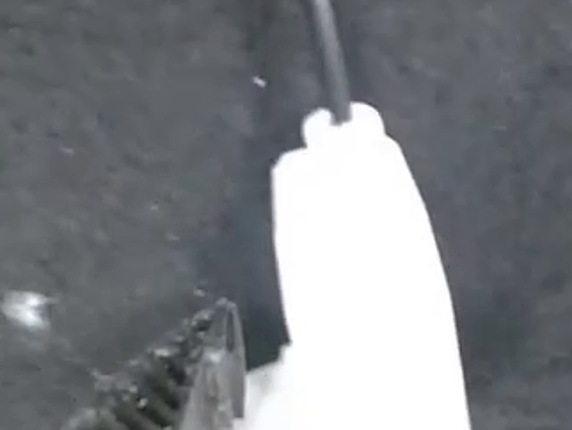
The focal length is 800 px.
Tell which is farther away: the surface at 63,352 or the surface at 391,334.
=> It would be the surface at 63,352.
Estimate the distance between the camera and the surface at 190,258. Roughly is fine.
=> I'd estimate 130 mm.
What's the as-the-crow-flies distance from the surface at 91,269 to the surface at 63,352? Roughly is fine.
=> That's roughly 17 mm.
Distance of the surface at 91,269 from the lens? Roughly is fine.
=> Around 130 mm.
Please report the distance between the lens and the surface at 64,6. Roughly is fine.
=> Estimated at 111 mm.
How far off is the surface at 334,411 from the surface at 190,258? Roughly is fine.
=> Around 34 mm.
